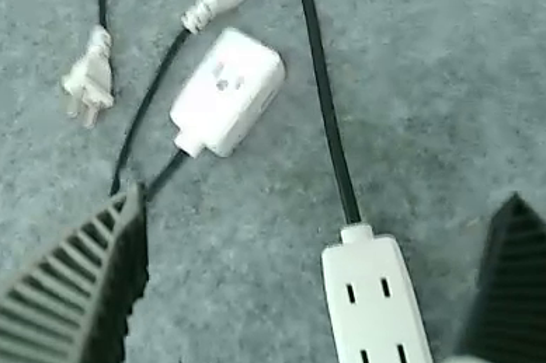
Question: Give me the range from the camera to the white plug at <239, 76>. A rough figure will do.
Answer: About 27cm.

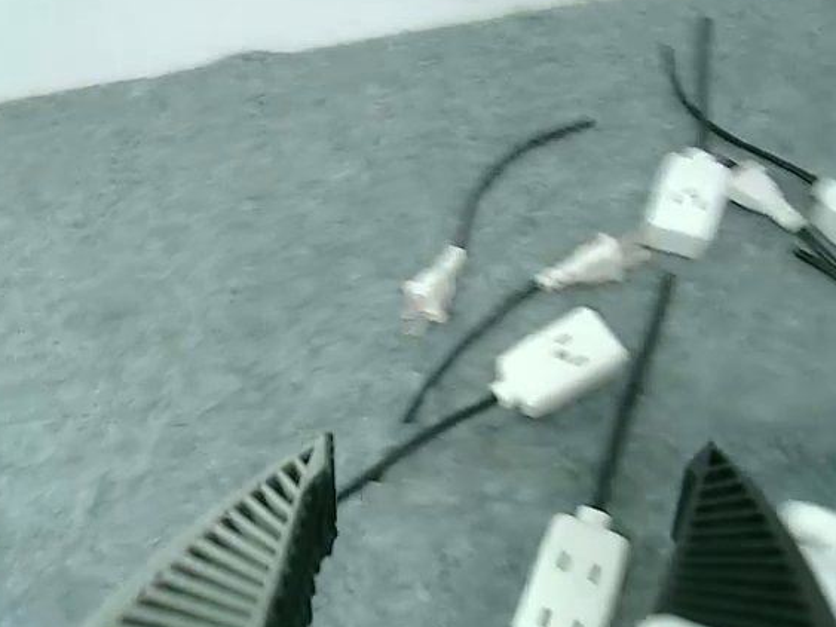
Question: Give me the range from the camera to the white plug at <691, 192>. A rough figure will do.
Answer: About 33cm.

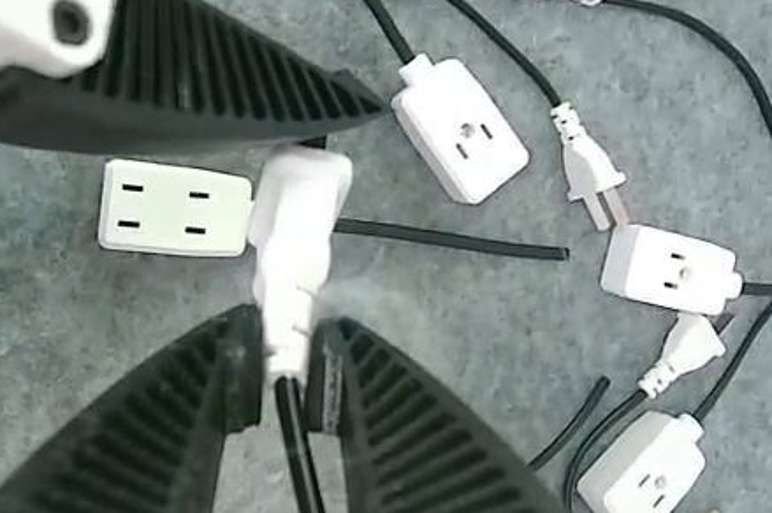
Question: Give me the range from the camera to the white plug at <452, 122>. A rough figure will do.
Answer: About 29cm.

